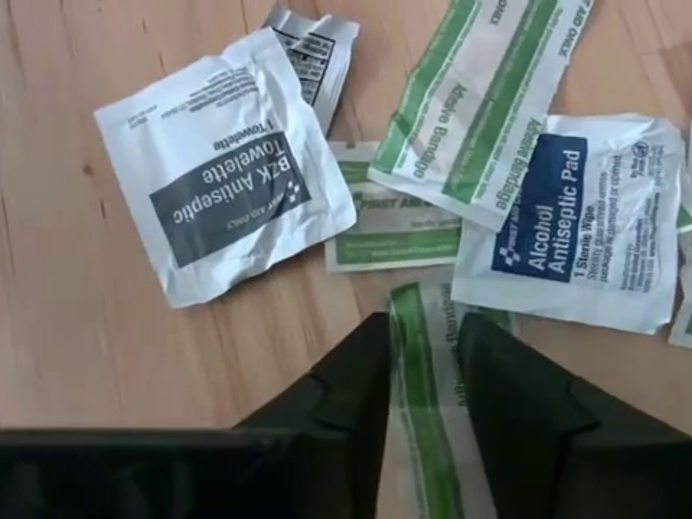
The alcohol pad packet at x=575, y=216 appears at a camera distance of 103 millimetres.
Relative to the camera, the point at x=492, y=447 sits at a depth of 84 millimetres.
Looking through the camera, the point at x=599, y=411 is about 61 millimetres away.
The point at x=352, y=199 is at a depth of 113 millimetres.
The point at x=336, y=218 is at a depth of 112 millimetres.
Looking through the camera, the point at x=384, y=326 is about 99 millimetres away.
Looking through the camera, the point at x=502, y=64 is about 112 millimetres away.
